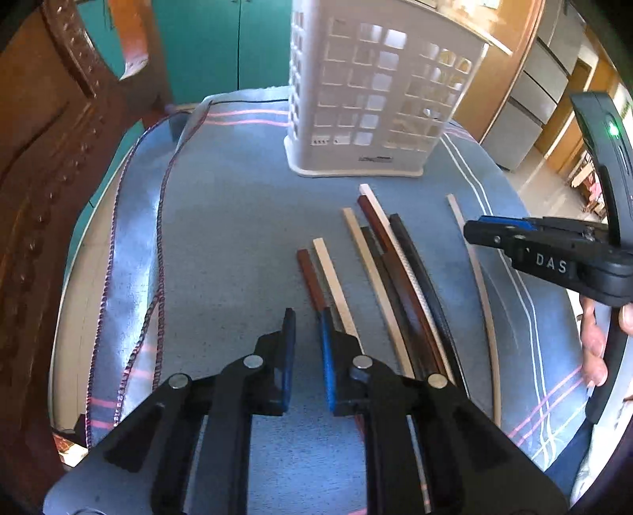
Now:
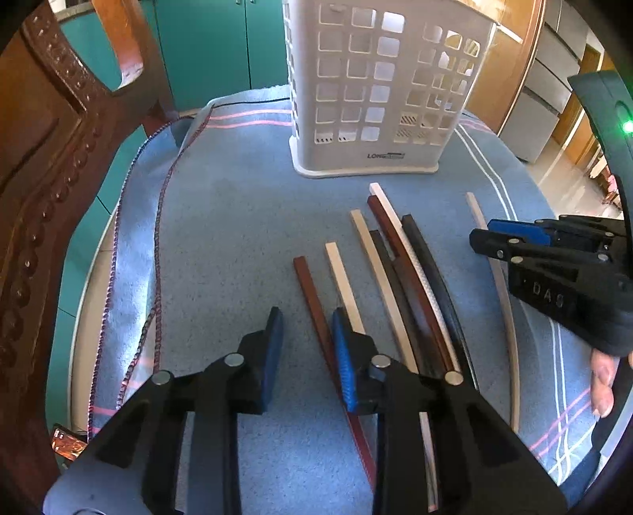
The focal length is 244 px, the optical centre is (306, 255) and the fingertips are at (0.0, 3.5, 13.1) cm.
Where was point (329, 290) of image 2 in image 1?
[322, 285]
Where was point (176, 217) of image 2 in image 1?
[177, 207]
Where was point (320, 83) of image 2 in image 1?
[323, 90]
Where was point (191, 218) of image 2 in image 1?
[192, 209]
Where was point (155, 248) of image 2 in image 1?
[157, 237]
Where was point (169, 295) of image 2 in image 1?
[171, 283]
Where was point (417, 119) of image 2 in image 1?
[407, 126]
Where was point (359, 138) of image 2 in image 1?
[353, 142]
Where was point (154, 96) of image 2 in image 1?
[156, 88]
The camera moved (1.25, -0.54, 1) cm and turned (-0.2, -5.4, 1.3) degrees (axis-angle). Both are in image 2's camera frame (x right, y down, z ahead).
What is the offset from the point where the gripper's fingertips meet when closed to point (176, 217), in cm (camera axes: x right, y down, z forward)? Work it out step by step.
In image 1: (177, 207)
Lens distortion: noticeable, but triangulation still works here
With the camera's turn undone = (177, 207) rotated by (0.2, 5.4, -1.3) degrees = (204, 211)
Parallax in x = 204 - 176 = 28 px
Pixels from centre = 204 - 306 = -102 px
Depth = (focal length * move right - pixels from centre * move ahead) / parallax = (244 * 1.25 - (-102) * 1) / 28 = (305 - (-102)) / 28 = 407 / 28 = 14.5 cm
Right of the camera ~ -8.7 cm
Down from the camera ~ -2.5 cm
Offset = (right, down, depth) - fingertips = (-8.7, -2.5, 14.5) - (0.0, 3.5, 13.1) = (-8.7, -6.0, 1.4) cm
Between the fingers? no
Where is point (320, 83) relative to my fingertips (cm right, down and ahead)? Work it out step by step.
In image 1: (323, 90)
Lens distortion: noticeable, but triangulation still works here
With the camera's turn undone = (323, 90) rotated by (0.2, 5.4, -1.3) degrees = (343, 86)
Parallax in x = 343 - 320 = 23 px
Pixels from centre = 343 - 306 = 37 px
Depth = (focal length * move right - pixels from centre * move ahead) / parallax = (244 * 1.25 - 37 * 1) / 23 = (305 - 37) / 23 = 268 / 23 = 11.7 cm
Right of the camera ~ 0.8 cm
Down from the camera ~ -10.0 cm
Offset = (right, down, depth) - fingertips = (0.8, -10.0, 11.7) - (0.0, 3.5, 13.1) = (0.8, -13.5, -1.4) cm
Between the fingers? no
